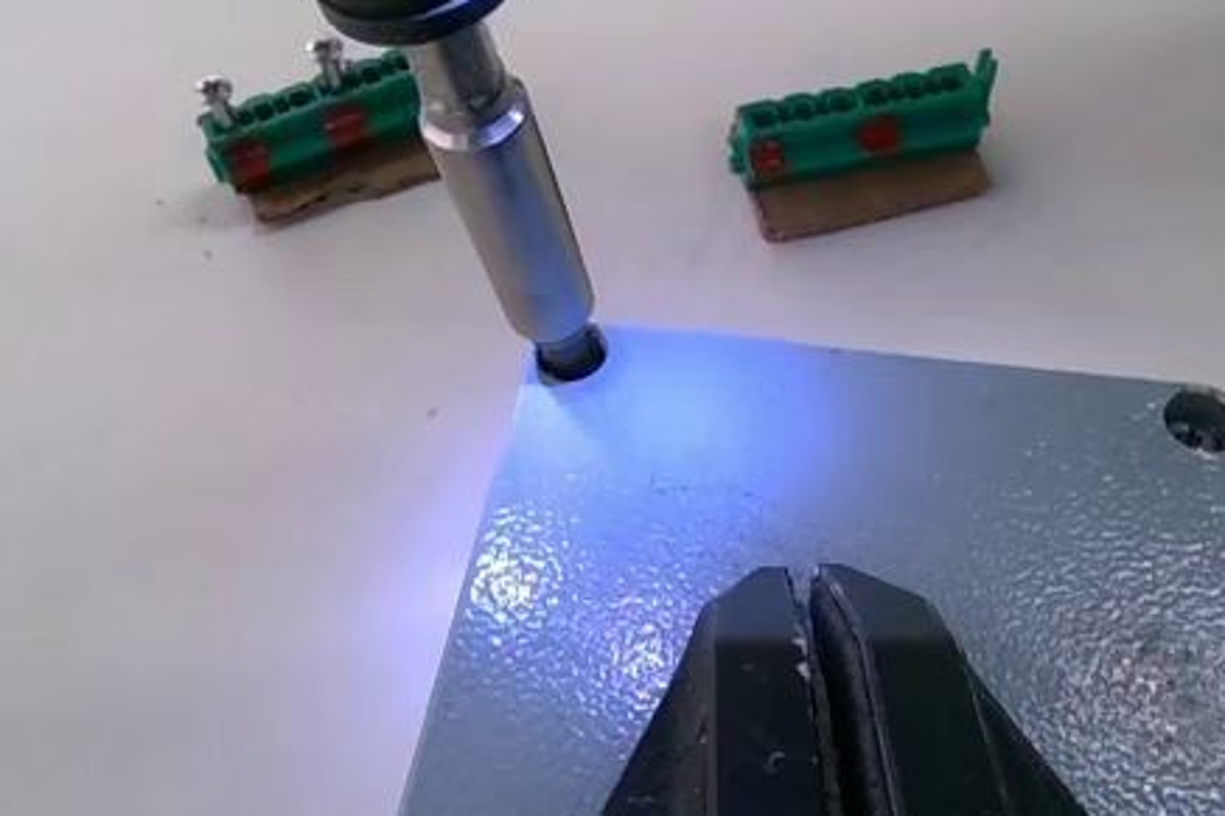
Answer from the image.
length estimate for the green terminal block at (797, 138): 4 cm
